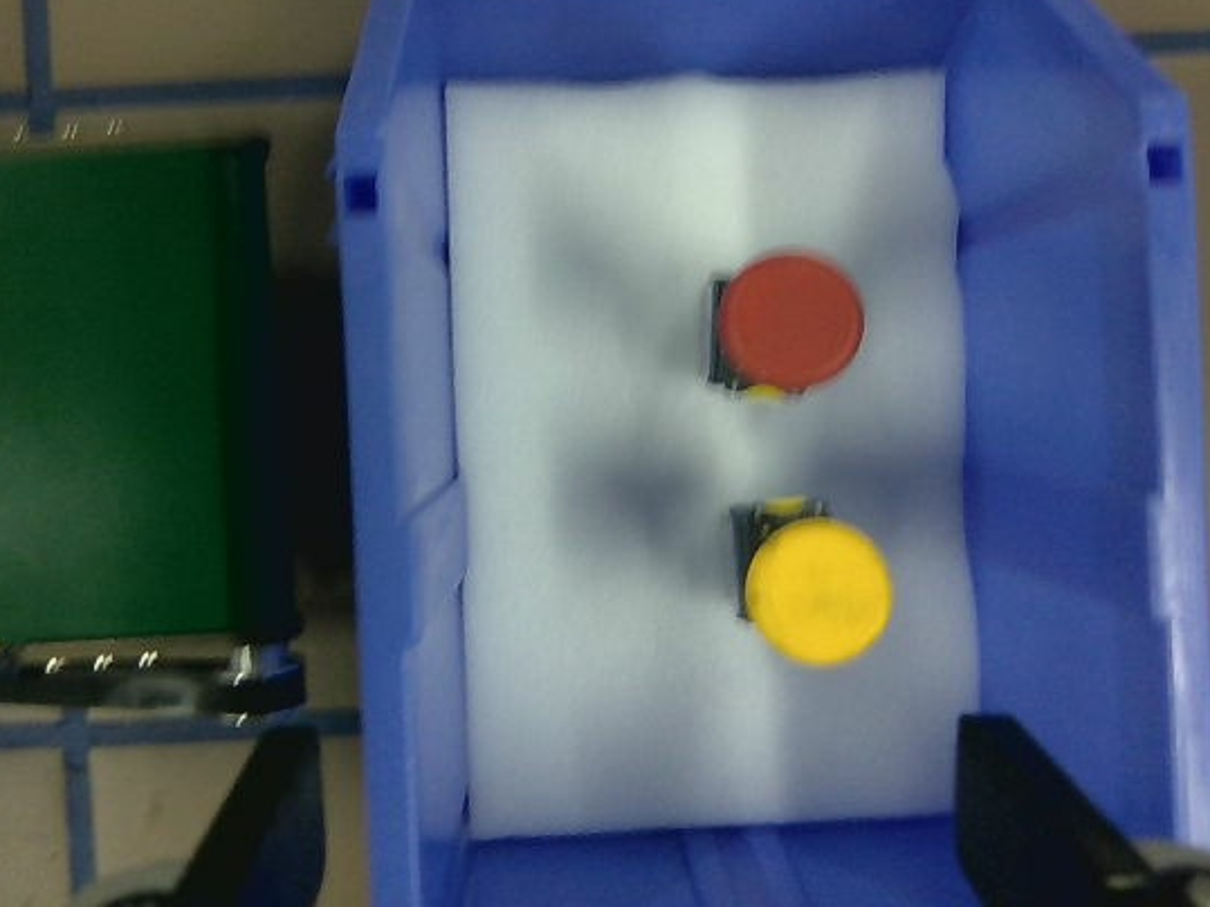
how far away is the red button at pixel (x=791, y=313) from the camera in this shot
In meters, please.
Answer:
0.273 meters
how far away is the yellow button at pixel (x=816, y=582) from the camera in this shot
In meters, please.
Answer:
0.274 meters
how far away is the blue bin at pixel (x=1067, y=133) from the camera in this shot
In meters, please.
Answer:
0.282 meters
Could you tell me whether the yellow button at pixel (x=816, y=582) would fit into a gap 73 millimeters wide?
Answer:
yes
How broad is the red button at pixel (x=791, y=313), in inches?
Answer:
1.5 inches
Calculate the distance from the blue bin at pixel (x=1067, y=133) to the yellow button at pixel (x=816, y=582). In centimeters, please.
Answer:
13.9 centimeters
